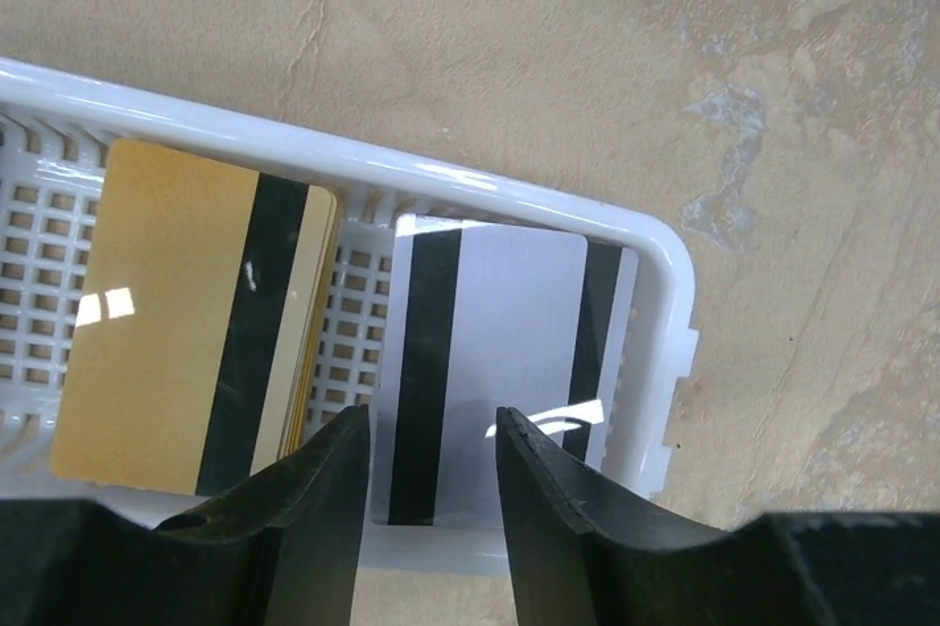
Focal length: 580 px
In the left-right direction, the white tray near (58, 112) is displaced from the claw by 0.08 meters to the left.
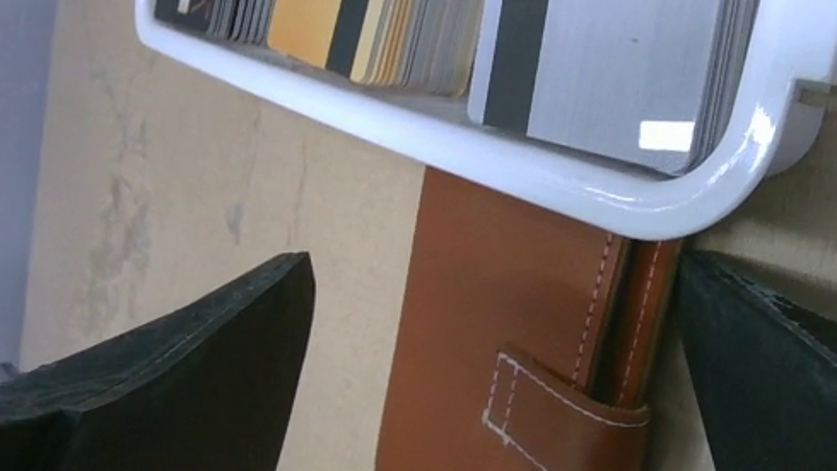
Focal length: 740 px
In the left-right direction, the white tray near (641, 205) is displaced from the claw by 0.02 meters to the right.
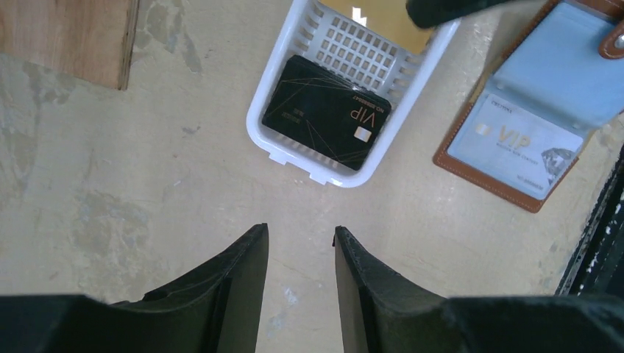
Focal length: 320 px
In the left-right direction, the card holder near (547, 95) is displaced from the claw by 0.19 meters to the right.
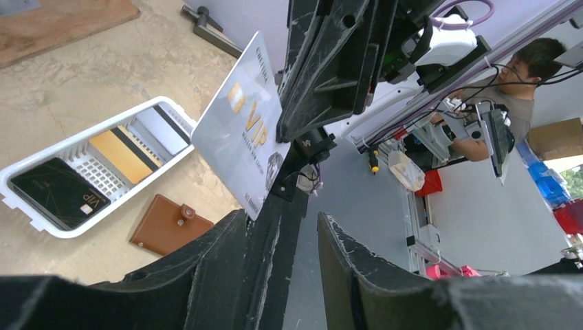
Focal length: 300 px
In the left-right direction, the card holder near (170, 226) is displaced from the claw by 0.18 meters to the left.
